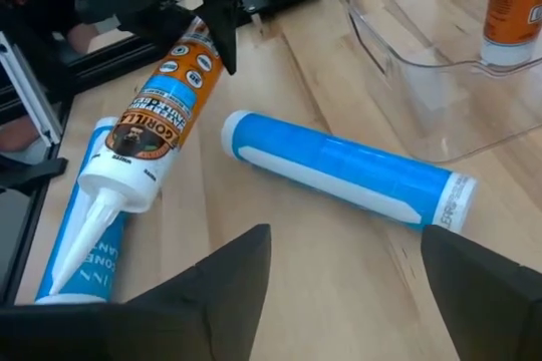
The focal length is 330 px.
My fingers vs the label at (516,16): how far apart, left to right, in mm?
right 159
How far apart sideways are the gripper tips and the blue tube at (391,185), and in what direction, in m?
right 0.040
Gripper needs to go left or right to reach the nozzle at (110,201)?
left
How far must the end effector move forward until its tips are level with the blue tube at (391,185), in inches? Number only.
4.5
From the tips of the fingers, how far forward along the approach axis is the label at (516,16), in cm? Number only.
21.5
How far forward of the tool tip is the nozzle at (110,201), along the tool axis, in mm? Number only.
109
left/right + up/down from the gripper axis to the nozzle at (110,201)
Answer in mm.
left 155, down 35
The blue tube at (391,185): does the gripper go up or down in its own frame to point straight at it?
down
